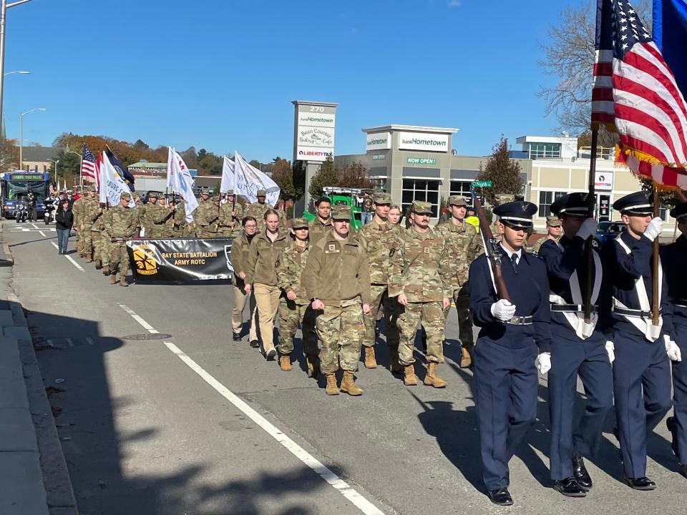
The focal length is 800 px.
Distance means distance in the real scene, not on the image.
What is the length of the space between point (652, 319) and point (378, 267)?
484 cm

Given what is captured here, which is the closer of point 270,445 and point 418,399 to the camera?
point 270,445

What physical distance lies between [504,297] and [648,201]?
1518 mm

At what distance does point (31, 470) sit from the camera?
5.70 metres

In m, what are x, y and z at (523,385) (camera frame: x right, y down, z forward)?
(1.22, 0.87, 5.42)

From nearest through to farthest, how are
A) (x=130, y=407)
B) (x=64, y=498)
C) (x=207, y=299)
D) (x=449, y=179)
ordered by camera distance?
(x=64, y=498) → (x=130, y=407) → (x=207, y=299) → (x=449, y=179)

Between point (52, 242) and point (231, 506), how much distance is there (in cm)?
2893

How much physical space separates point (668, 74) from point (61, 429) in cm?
583

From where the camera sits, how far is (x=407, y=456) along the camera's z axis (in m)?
6.39

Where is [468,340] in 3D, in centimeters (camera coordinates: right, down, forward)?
(159, 105, 1013)

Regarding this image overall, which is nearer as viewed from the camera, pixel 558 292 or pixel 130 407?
pixel 558 292

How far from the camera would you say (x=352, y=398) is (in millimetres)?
8344

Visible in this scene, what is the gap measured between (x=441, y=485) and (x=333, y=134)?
63.5 m

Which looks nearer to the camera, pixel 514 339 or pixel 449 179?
pixel 514 339

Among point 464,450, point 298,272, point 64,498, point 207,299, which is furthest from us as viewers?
point 207,299

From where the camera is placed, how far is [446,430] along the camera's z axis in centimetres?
716

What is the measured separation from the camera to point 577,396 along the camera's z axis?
8.35 meters

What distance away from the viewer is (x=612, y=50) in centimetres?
588

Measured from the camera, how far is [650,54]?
5.74 metres

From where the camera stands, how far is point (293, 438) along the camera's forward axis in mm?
6852

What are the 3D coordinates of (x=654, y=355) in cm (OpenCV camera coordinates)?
(226, 72, 580)

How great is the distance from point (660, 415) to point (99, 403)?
5.26m

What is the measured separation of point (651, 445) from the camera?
681cm
